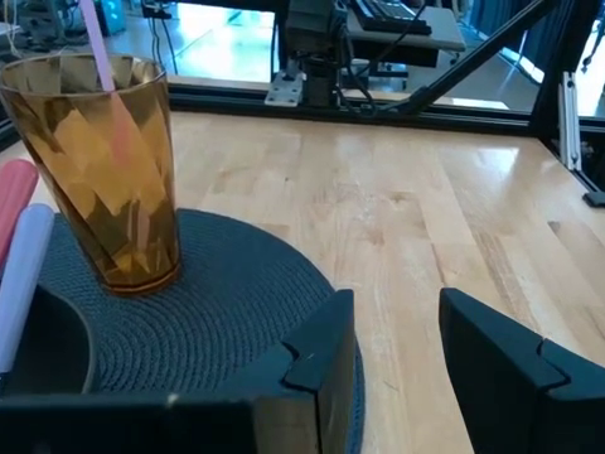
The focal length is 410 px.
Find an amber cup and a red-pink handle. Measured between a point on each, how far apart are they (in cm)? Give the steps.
Amber cup: pixel (96, 133), depth ≈ 23.1 cm
Red-pink handle: pixel (13, 187), depth ≈ 21.6 cm
Gap across the image ≈ 4.8 cm
Depth gap = 23.1 - 21.6 = 1.5 cm
Total distance = sqrt(gap across the image^2 + depth gap^2) = sqrt(4.8^2 + 1.5^2) = 5.0 cm
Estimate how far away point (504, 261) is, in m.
0.39
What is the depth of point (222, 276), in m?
0.34
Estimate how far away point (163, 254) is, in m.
0.31
